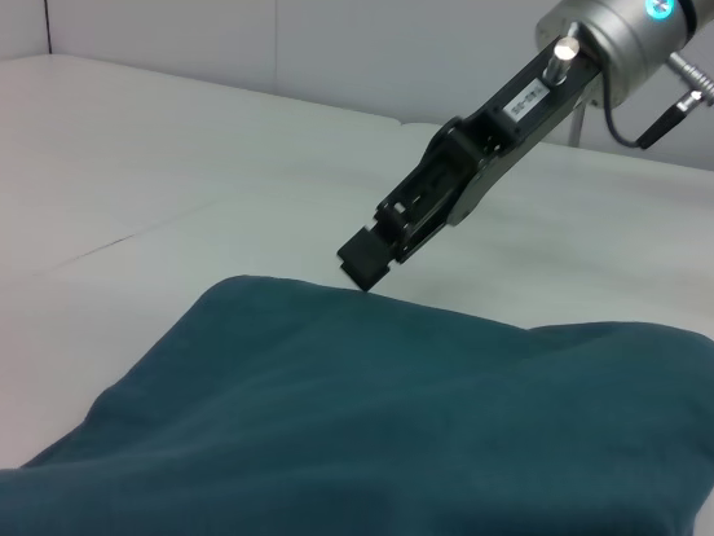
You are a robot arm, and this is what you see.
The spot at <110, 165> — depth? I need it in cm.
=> Roughly 69.2 cm from the viewpoint.
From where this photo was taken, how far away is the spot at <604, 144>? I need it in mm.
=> The spot at <604, 144> sits about 837 mm away.
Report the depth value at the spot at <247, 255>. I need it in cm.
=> The camera is 52.8 cm from the spot at <247, 255>.
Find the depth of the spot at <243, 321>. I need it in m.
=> I'd say 0.431 m.
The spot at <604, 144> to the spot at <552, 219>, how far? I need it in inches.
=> Roughly 9.9 in in a straight line.
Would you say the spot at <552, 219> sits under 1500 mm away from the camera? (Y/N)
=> Y
